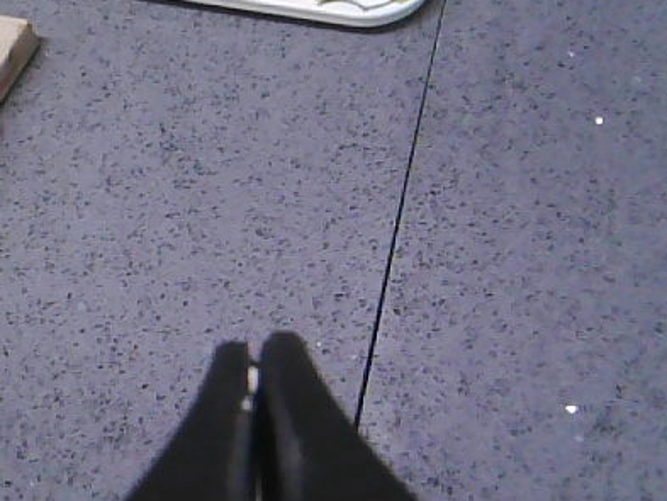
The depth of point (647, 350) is 0.332 metres.
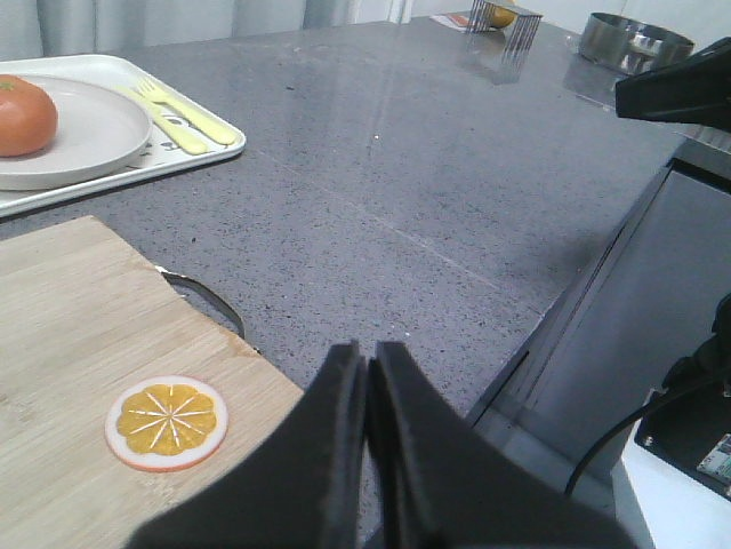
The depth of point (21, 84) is 0.459 metres.
